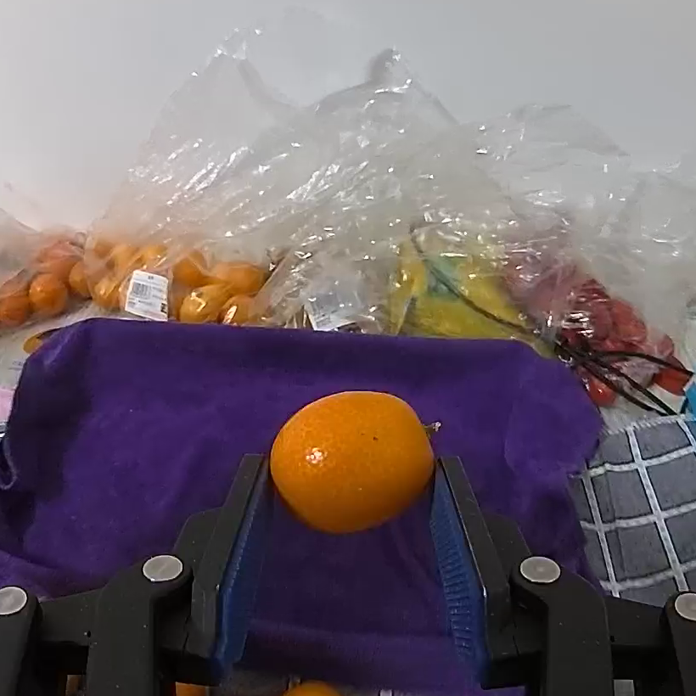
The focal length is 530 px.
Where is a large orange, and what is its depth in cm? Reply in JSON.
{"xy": [352, 458], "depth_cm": 10.6}
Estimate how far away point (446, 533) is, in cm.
9.7
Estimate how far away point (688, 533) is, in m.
0.244
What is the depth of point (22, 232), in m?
0.389
